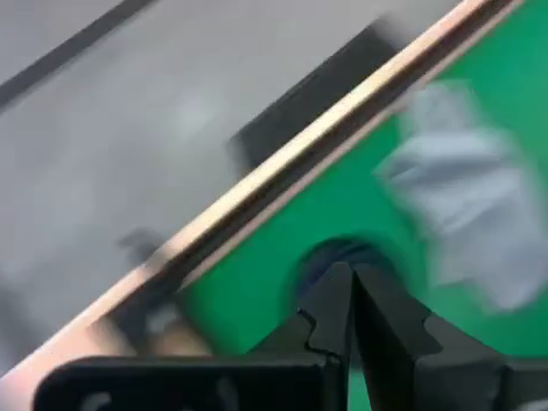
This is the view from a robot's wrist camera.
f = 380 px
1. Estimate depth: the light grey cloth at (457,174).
Roughly 17.1 inches.
